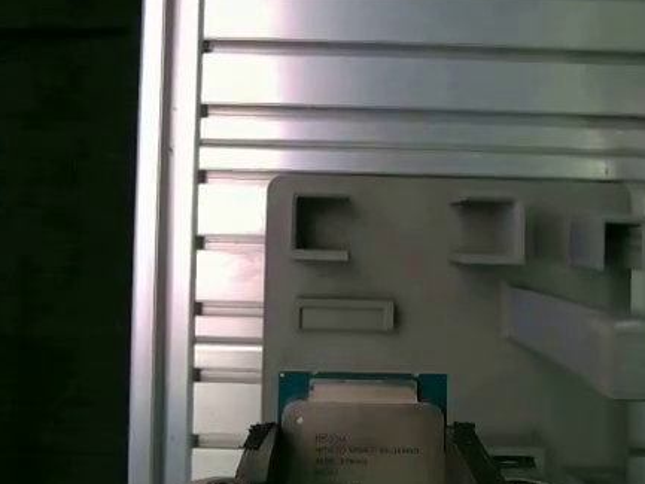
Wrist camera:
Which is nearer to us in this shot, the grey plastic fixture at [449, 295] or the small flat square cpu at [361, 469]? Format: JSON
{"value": "small flat square cpu"}
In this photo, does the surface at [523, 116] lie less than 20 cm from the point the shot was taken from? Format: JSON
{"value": false}
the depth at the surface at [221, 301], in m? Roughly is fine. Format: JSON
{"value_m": 0.36}
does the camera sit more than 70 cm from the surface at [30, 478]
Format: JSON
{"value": true}
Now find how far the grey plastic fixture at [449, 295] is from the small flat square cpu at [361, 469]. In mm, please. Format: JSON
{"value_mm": 206}
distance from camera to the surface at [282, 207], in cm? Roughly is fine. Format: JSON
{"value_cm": 35}
